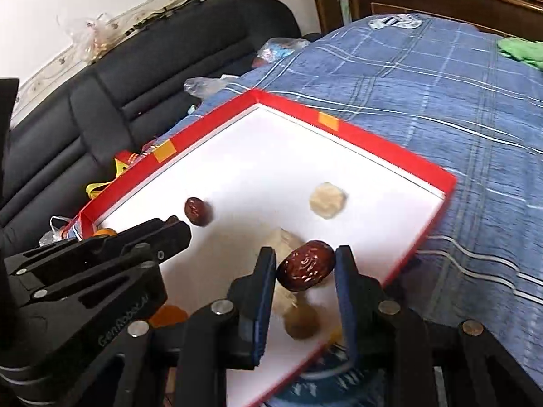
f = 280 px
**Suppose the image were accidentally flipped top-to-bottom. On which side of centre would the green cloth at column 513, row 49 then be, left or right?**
right

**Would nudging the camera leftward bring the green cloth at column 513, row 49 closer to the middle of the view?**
no

